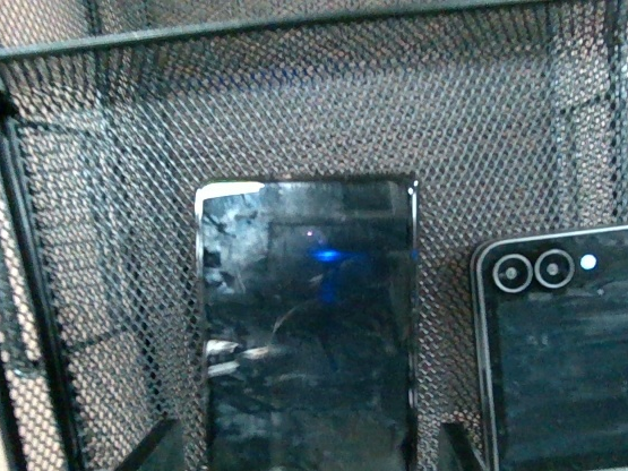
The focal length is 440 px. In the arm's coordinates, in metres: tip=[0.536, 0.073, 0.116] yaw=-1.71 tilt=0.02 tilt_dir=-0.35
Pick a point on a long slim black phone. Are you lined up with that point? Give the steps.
Long slim black phone: pixel (306, 374)
Where the gripper would land: (314, 433)
Error right in the image ≈ -0.001 m
Error up in the image ≈ 0.029 m
Image right, in the arm's axes = (cos(yaw), sin(yaw)) = (cos(-1.71), sin(-1.71)) = (-0.139, -0.990)
Image up, in the arm's axes = (-sin(yaw), cos(yaw)) = (0.990, -0.139)
Move = error right × image right + error up × image up = -0.001 × (-0.139, -0.990) + 0.029 × (0.990, -0.139) = (0.029, -0.003) m
Target = tip + move = (0.536, 0.073) + (0.029, -0.003) = (0.565, 0.070) m
Length of the move = √(0.029² + (-0.003)²) = 0.029 m
Lined up (within 0.02 m)? 0.029 ≥ 0.02, so no
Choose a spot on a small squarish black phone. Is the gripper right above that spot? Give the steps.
Small squarish black phone: pixel (595, 351)
Where the gripper would land: (314, 433)
Error right in the image ≈ 0.093 m
Error up in the image ≈ 0.034 m
Image right, in the arm's axes = (cos(yaw), sin(yaw)) = (cos(-1.71), sin(-1.71)) = (-0.139, -0.990)
Image up, in the arm's axes = (-sin(yaw), cos(yaw)) = (0.990, -0.139)
Move = error right × image right + error up × image up = 0.093 × (-0.139, -0.990) + 0.034 × (0.990, -0.139) = (0.021, -0.097) m
Target = tip + move = (0.536, 0.073) + (0.021, -0.097) = (0.557, -0.024) m
Length of the move = √(0.021² + (-0.097)²) = 0.099 m
Lined up (within 0.02 m)? 0.099 ≥ 0.02, so no
